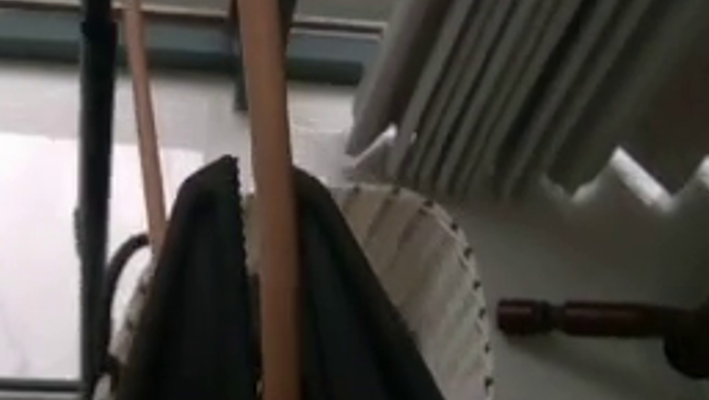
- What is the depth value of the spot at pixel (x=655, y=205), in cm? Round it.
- I'd estimate 167 centimeters.
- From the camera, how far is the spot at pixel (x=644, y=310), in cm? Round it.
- Close to 134 centimeters.
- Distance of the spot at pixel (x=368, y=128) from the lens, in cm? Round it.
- The spot at pixel (x=368, y=128) sits about 152 centimeters away.
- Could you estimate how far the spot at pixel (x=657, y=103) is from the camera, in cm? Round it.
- I'd say 153 centimeters.
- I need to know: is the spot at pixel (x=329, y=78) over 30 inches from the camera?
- Yes.
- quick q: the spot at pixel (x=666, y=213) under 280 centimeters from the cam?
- Yes.
